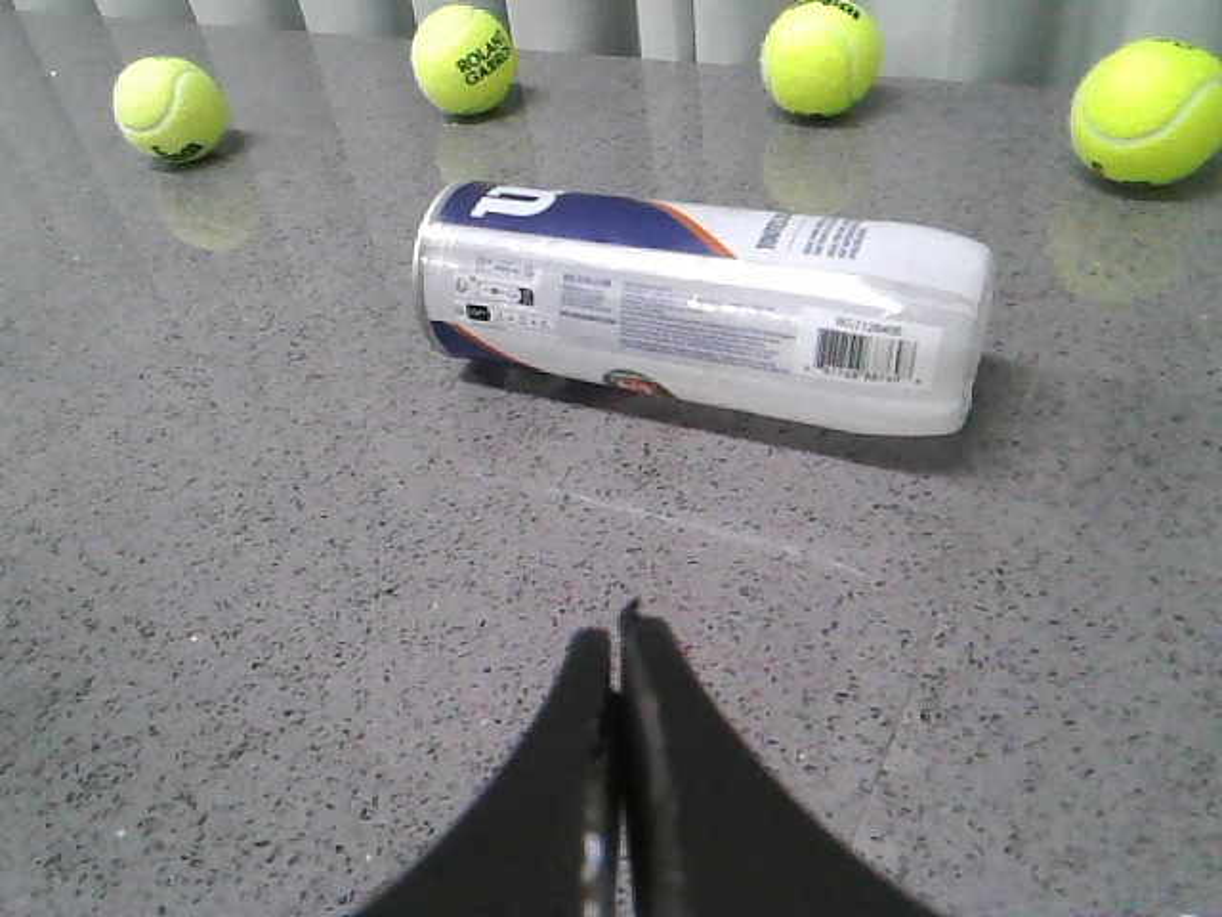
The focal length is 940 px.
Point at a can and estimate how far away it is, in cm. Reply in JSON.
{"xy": [837, 323], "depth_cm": 30.3}
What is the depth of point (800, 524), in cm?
31.9
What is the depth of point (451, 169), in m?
0.58
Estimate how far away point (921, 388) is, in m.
0.30
